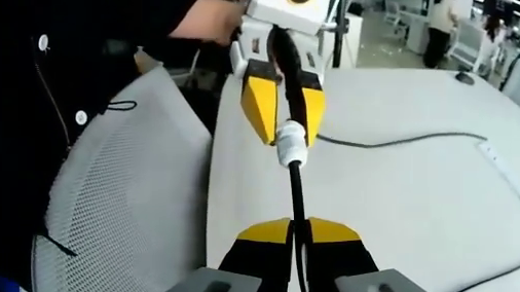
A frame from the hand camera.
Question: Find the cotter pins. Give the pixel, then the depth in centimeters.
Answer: no cotter pins in view

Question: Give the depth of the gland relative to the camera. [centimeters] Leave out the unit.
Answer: 13.7

